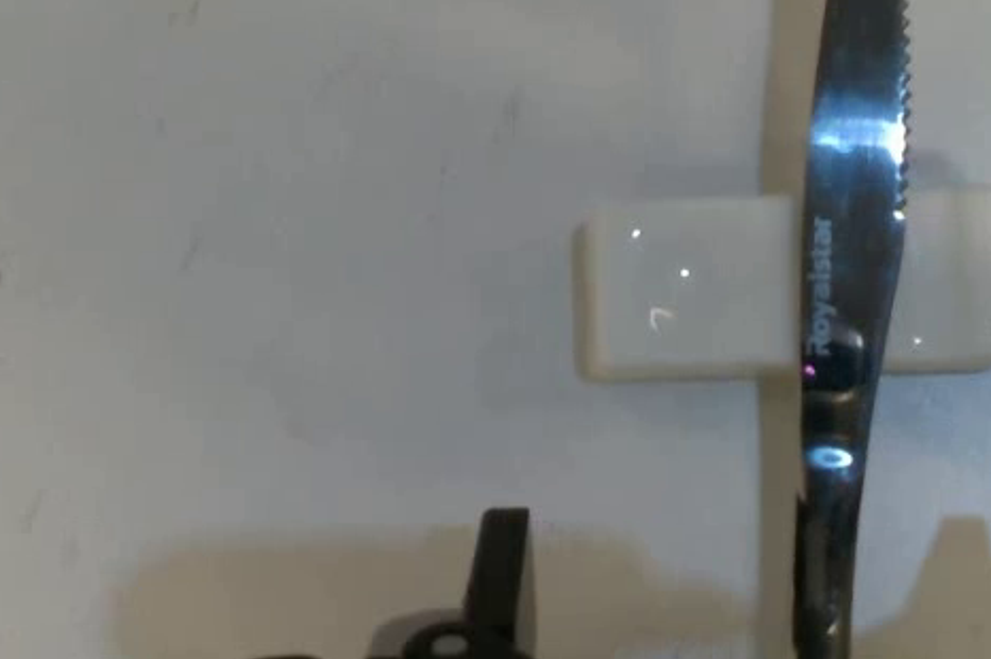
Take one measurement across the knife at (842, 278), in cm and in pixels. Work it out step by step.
True size ≈ 1.6 cm
Endpoints: (803, 277), (898, 280)
Apparent size = √((898 − 803)² + (280 − 277)²) = 95 px
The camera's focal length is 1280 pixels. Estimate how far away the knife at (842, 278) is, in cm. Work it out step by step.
Distance = focal length × true size ÷ apparent size = 1280 × 1.6 ÷ 95 = 21.6 cm
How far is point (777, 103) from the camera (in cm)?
24.7
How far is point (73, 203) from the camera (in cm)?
25.3
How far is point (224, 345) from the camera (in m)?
0.247
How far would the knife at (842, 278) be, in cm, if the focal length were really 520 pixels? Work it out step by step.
Distance = focal length × true size ÷ apparent size = 520 × 1.6 ÷ 95 = 8.8 cm
